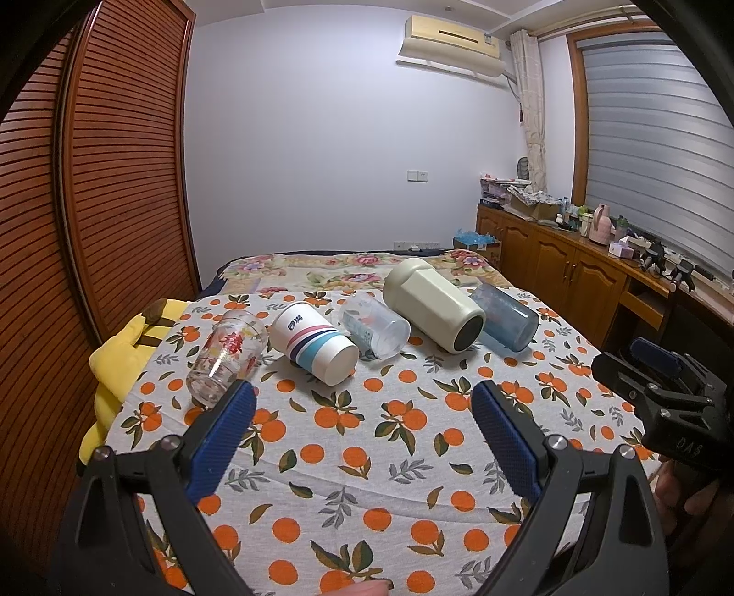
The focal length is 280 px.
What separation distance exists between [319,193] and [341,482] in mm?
2139

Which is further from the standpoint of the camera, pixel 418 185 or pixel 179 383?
pixel 418 185

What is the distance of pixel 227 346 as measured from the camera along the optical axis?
0.259 metres

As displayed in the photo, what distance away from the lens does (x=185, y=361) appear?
308 mm

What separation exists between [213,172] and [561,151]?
273.8 centimetres

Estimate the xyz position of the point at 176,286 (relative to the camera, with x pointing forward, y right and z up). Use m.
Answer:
(1.008, -0.805, 0.079)

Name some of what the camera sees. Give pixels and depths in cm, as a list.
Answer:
- orange-print bedspread (367, 435): 24.0 cm

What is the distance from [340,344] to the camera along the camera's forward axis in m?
0.279

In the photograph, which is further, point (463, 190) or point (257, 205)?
point (463, 190)

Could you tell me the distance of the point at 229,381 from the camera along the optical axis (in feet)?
0.794

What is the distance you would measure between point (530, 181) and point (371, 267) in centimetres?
162.1

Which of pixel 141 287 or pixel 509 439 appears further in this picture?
pixel 141 287

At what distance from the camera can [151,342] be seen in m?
0.480

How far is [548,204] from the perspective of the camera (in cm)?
154.6

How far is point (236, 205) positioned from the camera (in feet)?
6.471

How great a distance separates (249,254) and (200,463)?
7.749ft

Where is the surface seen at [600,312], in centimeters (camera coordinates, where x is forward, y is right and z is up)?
(110.1, 123.7, -4.3)

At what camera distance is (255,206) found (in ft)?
6.599
